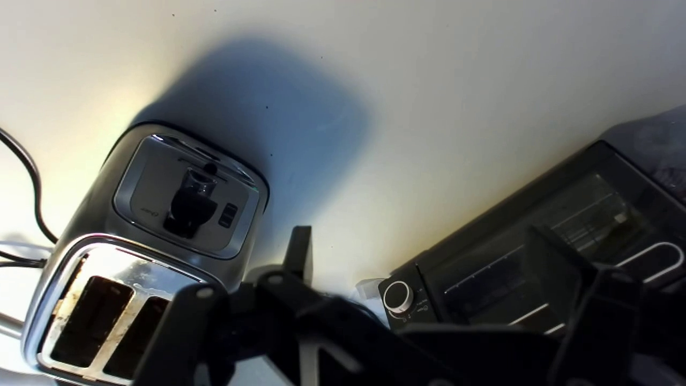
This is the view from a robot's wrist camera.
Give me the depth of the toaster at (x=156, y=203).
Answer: Maybe 356 mm.
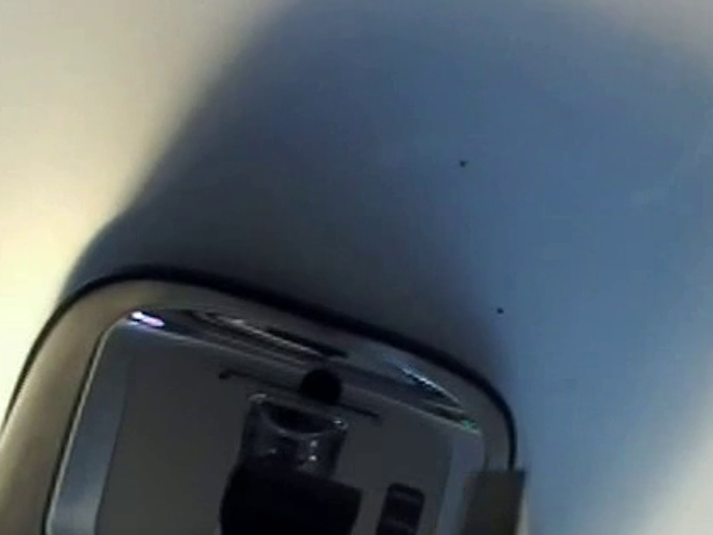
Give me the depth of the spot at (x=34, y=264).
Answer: Maybe 481 mm.
